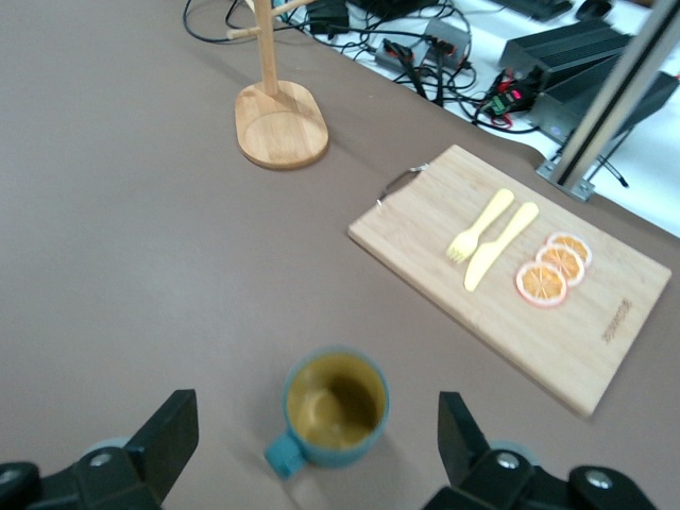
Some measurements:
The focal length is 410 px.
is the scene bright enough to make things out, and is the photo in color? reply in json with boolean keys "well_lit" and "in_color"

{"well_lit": true, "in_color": true}

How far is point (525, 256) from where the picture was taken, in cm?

50.6 centimeters, roughly.

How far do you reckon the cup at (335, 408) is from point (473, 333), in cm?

I'd say 17.4 centimeters.

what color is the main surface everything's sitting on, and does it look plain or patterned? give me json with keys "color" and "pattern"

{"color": "grayish brown", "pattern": "plain"}

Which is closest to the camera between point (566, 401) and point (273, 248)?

Point (566, 401) is nearer.

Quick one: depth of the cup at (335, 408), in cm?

40.0 centimeters.

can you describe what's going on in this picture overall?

a gripper's two black jaws reach in from the bottom, with a blue mug that's yellow inside sitting between and just beyond them. to the right is a wooden board with a pale yellow fork and knife and three orange slices on it. a wooden stand is near the top, and there's a tangle of cables and black electronics in the top right.

